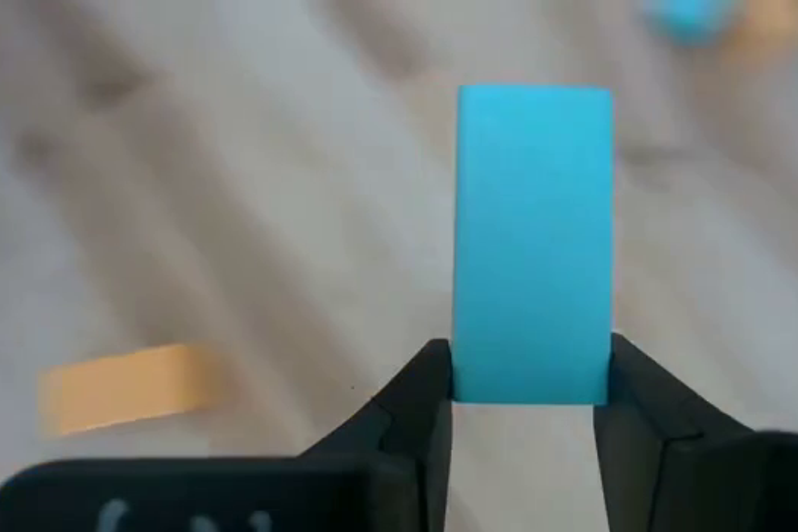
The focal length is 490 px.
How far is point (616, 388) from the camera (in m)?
0.08
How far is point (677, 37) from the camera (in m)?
0.27
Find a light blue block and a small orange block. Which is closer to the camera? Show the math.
Light blue block: pixel (534, 221), depth ≈ 8.9 cm
Small orange block: pixel (105, 392), depth ≈ 21.2 cm
Comparison: 8.9 < 21.2
Closer to the camera: light blue block
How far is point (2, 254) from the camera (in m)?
0.25
